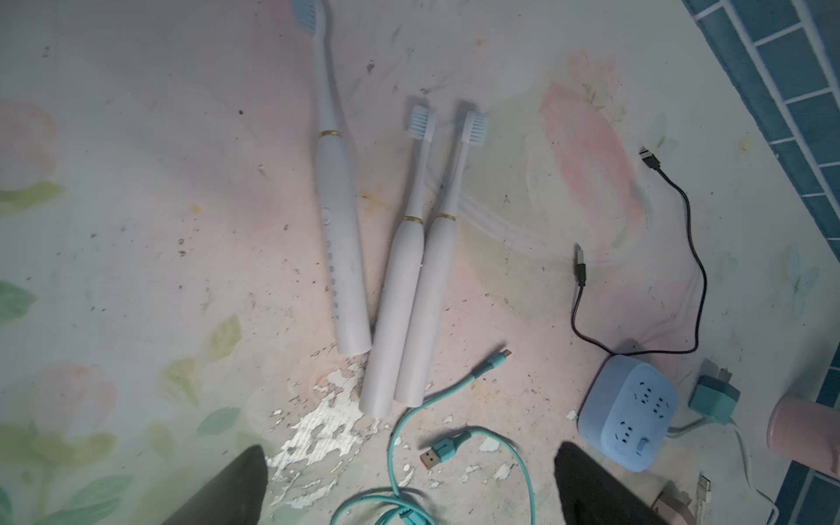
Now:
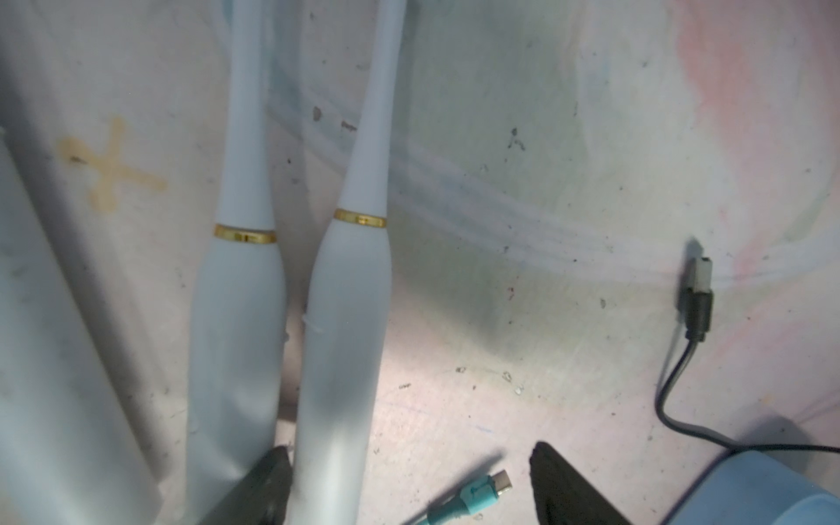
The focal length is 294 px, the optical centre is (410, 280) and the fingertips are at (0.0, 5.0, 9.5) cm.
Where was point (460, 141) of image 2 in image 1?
[487, 198]
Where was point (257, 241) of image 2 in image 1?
[417, 221]
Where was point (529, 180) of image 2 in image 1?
[512, 214]
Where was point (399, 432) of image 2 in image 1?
[461, 325]
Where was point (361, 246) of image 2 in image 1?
[446, 227]
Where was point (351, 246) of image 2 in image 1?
[442, 226]
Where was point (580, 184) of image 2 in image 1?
[530, 217]
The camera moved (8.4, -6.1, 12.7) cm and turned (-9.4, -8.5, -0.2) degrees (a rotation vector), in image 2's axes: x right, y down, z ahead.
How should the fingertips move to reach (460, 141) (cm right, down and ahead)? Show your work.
Match in image 1: (487, 198)
Lens distortion: small
Corrected for the turn = (487, 198) rotated by (9.4, 8.5, 0.2) degrees = (543, 137)
Shift in x = 543 − 460 = 83 px
Pixels from centre = 543 − 410 = 133 px
Depth = (focal length × move right − pixels from centre × move ahead) ÷ shift = (294 × 8.4 − 133 × 12.7) ÷ 83 = (2469.6 − 1689.1) ÷ 83 = 780.5 ÷ 83 = 9.4 cm
Right of the camera ≈ 1.6 cm
Down from the camera ≈ -4.2 cm
Offset = (right, down, depth) − fingertips = (1.6, -4.2, 9.4) − (0.0, 5.0, 9.5) = (1.6, -9.2, -0.1) cm
Between the fingers? no
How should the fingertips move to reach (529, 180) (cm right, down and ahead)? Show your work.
Match in image 1: (512, 214)
Lens distortion: small
Corrected for the turn = (512, 214) rotated by (9.4, 8.5, 0.2) degrees = (572, 155)
Shift in x = 572 − 529 = 43 px
Pixels from centre = 572 − 410 = 162 px
Depth = (focal length × move right − pixels from centre × move ahead) ÷ shift = (294 × 8.4 − 162 × 12.7) ÷ 43 = (2469.6 − 2057.4) ÷ 43 = 412.2 ÷ 43 = 9.6 cm
Right of the camera = (x − centre x) × depth ÷ focal length = (529 − 410) × 9.6 ÷ 294 = 3.9 cm
Down from the camera = (y − centre y) × depth ÷ focal length = (180 − 280) × 9.6 ÷ 294 = -3.3 cm
Offset = (right, down, depth) − fingertips = (3.9, -3.3, 9.6) − (0.0, 5.0, 9.5) = (3.9, -8.3, 0.1) cm
Between the fingers? no
